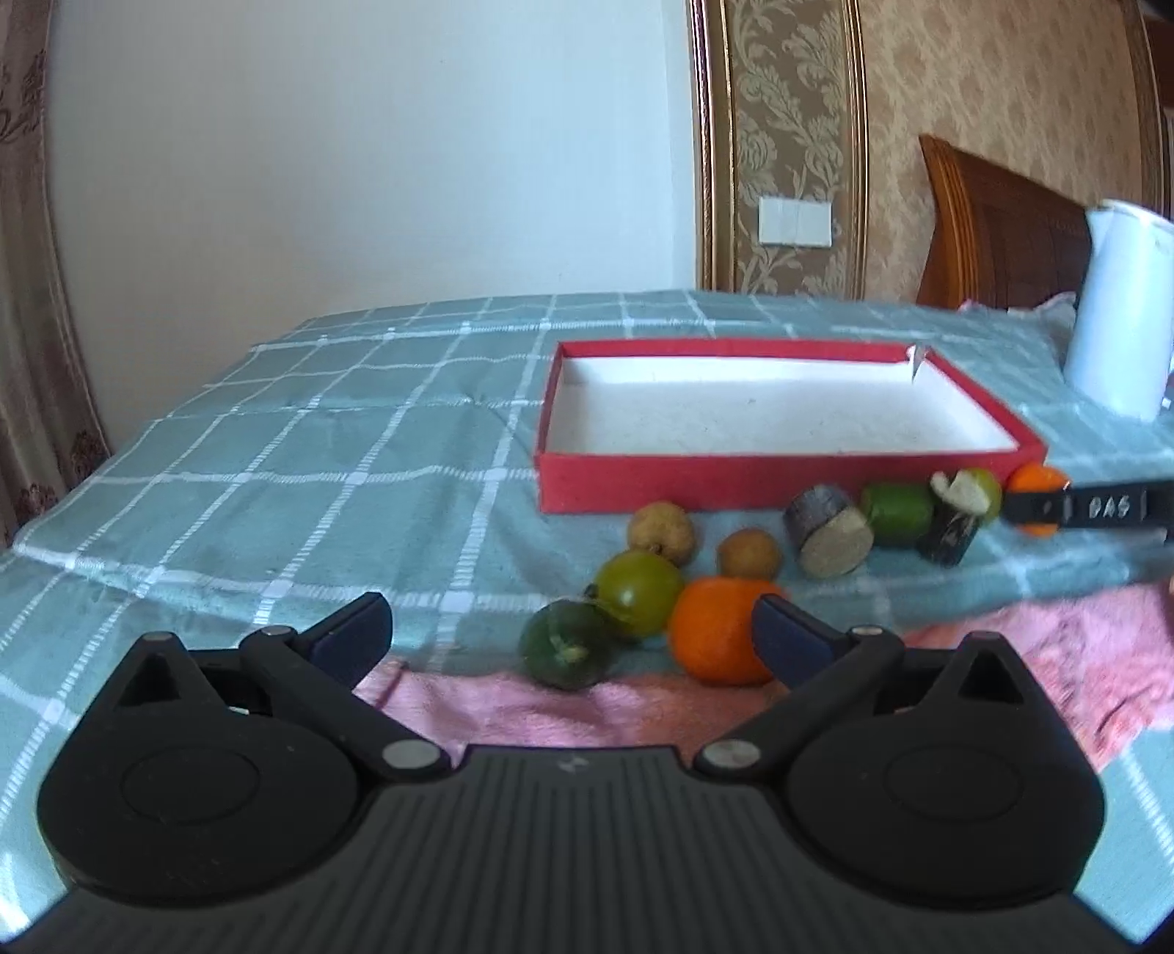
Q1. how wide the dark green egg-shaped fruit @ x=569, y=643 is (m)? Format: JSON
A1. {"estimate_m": 0.030}

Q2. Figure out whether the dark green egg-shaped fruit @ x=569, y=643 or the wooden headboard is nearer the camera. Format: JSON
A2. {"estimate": "dark green egg-shaped fruit"}

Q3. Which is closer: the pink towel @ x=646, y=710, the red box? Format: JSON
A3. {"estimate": "pink towel"}

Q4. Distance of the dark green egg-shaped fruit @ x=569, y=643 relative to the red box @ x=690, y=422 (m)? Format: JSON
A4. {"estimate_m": 0.230}

